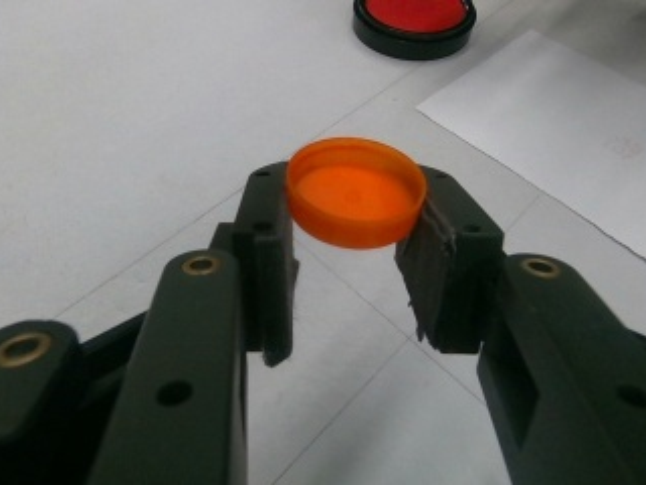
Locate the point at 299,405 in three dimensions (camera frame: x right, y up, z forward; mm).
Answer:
(-7, -52, 139)

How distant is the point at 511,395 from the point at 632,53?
10.27 inches

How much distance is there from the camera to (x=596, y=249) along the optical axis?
6.87 inches

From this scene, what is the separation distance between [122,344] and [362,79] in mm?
194

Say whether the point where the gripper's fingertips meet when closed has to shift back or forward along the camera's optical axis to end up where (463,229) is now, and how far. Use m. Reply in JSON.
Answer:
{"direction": "back", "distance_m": 0.024}

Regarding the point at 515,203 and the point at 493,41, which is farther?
the point at 493,41

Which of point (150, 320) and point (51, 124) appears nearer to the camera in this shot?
point (150, 320)

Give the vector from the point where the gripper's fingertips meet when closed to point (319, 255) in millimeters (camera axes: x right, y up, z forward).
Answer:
(-4, -10, 62)

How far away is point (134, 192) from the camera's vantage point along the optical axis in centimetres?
18.4

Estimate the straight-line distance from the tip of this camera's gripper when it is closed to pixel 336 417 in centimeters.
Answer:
6.6

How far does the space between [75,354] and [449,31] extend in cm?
23.8

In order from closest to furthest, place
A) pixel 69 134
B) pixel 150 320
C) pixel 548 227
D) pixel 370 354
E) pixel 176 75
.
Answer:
pixel 150 320 < pixel 370 354 < pixel 548 227 < pixel 69 134 < pixel 176 75

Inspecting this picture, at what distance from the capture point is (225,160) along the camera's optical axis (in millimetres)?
196

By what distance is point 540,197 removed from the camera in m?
0.189

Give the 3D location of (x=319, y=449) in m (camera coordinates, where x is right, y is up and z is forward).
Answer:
(-0.001, -0.062, 0.132)

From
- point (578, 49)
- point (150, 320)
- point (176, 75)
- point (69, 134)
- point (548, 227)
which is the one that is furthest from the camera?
point (578, 49)

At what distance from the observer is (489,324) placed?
0.084 m

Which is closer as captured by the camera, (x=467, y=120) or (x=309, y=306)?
(x=309, y=306)

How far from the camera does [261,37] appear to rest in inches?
9.78

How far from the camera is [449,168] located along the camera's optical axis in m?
0.196

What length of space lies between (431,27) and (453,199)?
0.178 meters

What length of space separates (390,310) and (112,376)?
0.106 meters

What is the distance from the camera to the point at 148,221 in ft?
0.578

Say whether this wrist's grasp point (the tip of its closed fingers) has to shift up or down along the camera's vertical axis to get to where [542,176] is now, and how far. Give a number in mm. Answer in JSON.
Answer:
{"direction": "up", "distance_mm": 25}

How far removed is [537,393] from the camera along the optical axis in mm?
66

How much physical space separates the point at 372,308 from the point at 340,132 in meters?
0.091

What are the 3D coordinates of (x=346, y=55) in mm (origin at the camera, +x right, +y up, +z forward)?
(13, 103, 241)
